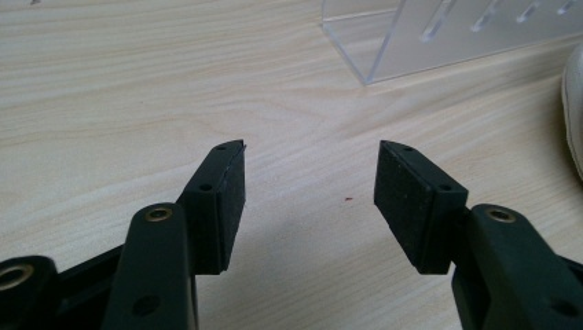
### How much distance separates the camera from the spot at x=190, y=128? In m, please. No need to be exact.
I'd say 0.16 m.

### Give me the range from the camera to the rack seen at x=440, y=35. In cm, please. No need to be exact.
That's 17 cm.

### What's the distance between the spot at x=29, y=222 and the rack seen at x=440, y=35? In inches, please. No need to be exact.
Around 9 in.

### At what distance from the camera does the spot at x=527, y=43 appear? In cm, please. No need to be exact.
It's 23 cm away.

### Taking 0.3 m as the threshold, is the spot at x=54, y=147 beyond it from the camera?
no

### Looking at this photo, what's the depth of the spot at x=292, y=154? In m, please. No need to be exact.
Roughly 0.16 m from the viewpoint.

